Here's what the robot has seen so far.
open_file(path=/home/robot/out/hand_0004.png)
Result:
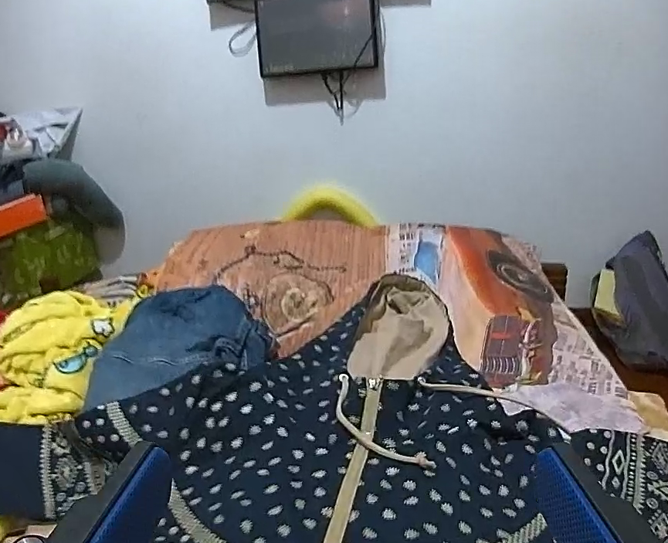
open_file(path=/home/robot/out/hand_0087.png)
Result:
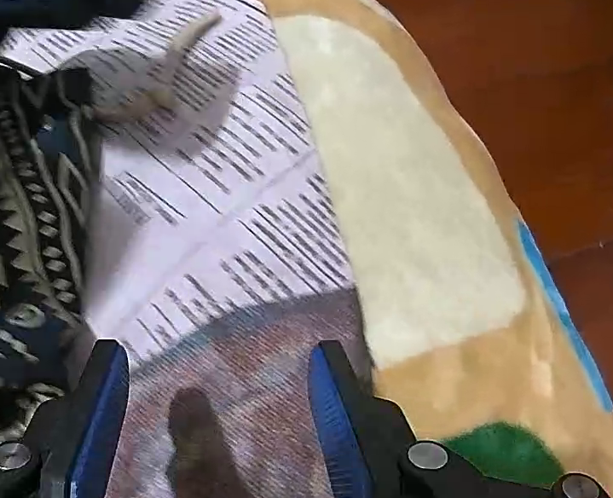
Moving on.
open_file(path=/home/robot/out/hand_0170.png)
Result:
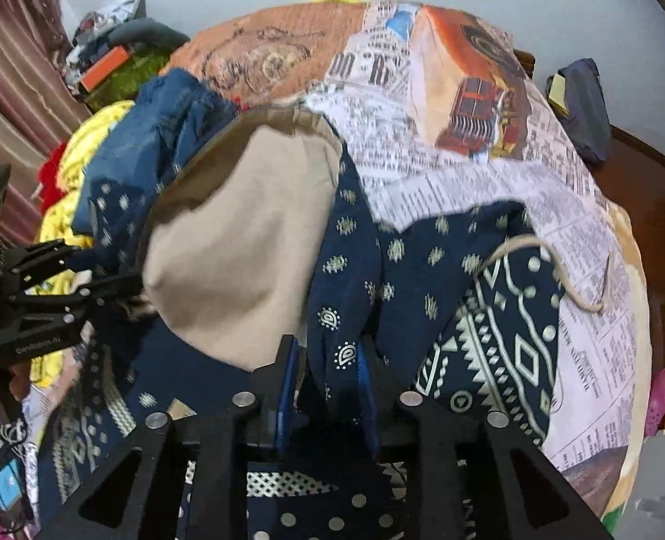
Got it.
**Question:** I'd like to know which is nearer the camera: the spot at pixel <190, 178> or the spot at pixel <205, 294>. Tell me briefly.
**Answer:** The spot at pixel <205, 294>, it seems.

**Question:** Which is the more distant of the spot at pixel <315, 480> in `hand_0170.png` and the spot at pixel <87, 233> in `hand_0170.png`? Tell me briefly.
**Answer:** the spot at pixel <87, 233> in `hand_0170.png`

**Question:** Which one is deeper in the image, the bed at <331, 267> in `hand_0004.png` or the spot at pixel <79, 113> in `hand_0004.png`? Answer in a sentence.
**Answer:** It would be the spot at pixel <79, 113> in `hand_0004.png`.

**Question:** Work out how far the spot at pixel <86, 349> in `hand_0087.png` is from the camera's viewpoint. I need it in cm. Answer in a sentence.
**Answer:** Its depth is about 15.4 cm.

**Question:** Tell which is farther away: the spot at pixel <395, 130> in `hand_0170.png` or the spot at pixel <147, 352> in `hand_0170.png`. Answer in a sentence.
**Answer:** The spot at pixel <395, 130> in `hand_0170.png` is deeper.

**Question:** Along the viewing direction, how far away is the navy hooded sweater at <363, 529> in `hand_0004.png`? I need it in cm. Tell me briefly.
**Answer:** 32.7 cm, roughly.

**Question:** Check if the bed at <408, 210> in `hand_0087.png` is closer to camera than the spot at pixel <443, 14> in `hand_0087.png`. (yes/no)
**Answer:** yes

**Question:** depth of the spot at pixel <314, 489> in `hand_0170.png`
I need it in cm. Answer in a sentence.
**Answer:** I'd say 11.7 cm.

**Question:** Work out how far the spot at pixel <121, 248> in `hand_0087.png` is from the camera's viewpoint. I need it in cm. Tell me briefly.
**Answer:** Somewhere near 17.4 cm.

